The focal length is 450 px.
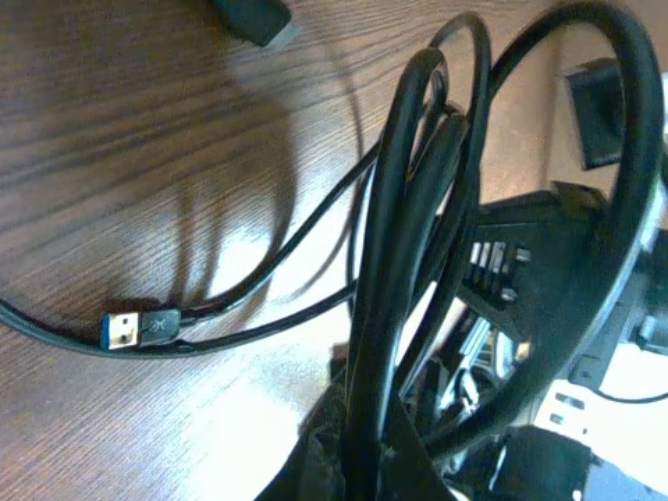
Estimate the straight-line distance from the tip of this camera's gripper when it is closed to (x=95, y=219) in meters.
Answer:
0.122

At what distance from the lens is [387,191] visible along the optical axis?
8.4 centimetres

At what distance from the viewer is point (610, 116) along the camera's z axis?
17.2 centimetres

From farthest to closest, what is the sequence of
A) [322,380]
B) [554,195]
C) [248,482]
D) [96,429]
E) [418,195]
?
[322,380], [248,482], [554,195], [96,429], [418,195]

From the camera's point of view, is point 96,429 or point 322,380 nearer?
point 96,429

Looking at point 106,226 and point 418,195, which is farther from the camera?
point 106,226

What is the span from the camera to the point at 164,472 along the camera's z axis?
212 millimetres

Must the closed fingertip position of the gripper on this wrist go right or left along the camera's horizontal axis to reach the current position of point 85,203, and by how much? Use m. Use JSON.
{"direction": "left", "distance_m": 0.091}

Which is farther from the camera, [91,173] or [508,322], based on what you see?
[508,322]

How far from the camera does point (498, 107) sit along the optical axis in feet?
1.616

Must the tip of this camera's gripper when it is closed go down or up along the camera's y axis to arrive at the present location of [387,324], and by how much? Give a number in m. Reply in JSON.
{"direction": "up", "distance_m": 0.021}

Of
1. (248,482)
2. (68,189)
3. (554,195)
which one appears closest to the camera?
(68,189)

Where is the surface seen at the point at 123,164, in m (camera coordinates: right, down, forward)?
(-0.075, -0.031, 0.168)

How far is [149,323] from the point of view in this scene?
0.596ft

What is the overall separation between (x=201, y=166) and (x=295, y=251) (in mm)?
79

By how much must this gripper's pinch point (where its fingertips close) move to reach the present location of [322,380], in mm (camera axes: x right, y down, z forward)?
(-14, 54, 211)

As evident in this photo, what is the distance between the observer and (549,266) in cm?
19.7

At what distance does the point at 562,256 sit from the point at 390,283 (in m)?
0.147

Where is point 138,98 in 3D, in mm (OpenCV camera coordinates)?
(-70, -55, 167)

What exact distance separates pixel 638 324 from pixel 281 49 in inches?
8.18

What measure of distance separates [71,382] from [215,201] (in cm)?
8.8

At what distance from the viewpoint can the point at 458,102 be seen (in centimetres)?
39.6

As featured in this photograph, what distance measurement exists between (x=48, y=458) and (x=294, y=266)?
137mm

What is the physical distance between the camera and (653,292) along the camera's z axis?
184 mm

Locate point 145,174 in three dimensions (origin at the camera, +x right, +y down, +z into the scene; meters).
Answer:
(-0.070, -0.029, 0.175)

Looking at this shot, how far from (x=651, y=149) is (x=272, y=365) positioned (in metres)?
0.218

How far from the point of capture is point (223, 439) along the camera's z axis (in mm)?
239
